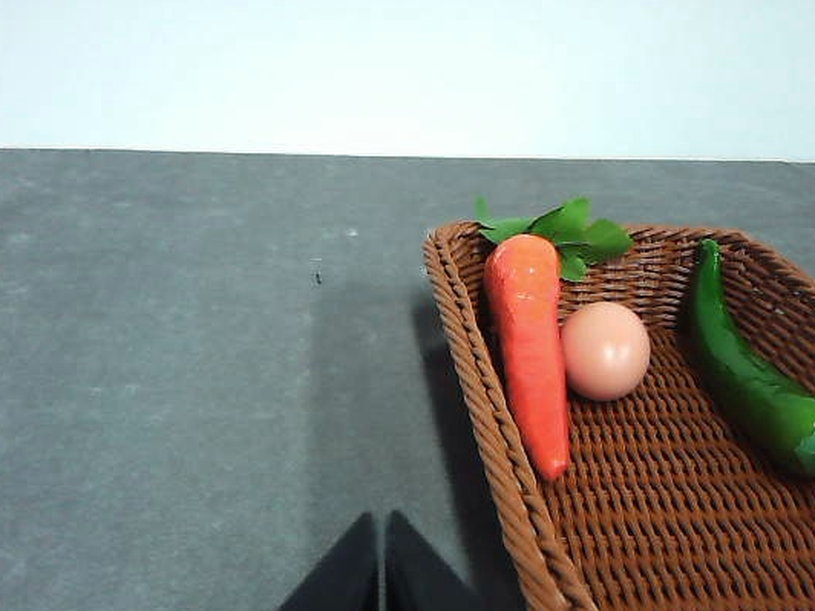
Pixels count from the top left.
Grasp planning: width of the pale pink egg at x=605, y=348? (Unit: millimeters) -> 41 millimeters
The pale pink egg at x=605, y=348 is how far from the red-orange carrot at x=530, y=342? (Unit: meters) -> 0.035 meters
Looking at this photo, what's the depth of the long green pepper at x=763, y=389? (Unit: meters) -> 0.312 meters
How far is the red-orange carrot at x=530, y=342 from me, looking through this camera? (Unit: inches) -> 12.8 inches
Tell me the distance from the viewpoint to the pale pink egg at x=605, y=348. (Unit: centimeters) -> 32.6 centimeters
